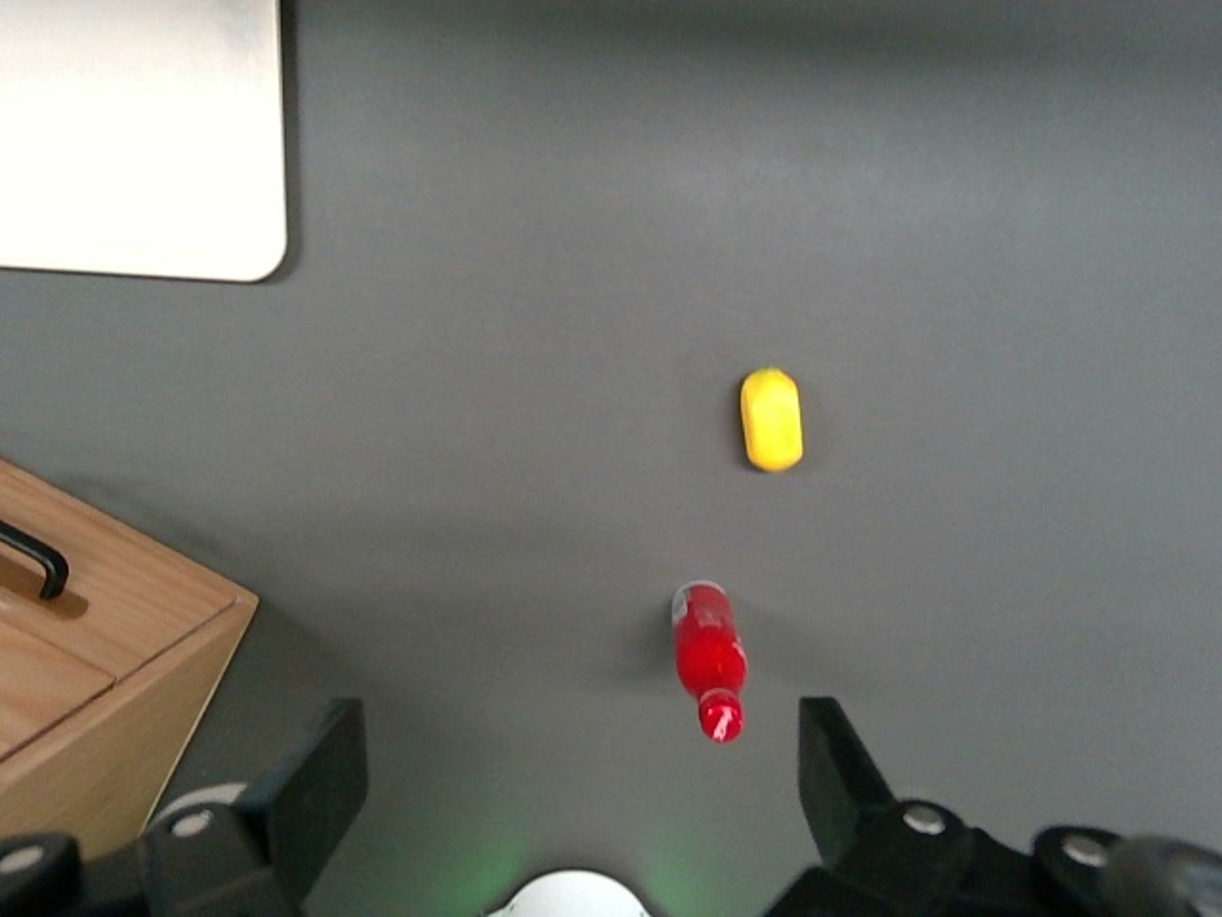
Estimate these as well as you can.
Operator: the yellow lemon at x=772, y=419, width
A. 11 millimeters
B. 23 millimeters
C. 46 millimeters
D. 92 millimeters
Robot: C.
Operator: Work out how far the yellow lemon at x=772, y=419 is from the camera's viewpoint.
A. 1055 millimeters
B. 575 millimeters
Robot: B.
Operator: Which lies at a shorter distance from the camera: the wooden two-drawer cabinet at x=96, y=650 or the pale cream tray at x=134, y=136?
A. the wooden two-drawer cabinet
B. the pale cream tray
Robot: A.
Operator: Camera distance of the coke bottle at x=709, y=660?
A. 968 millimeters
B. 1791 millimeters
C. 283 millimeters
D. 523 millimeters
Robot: D.
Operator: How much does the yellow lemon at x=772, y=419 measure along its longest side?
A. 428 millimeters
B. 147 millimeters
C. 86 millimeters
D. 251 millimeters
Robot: C.
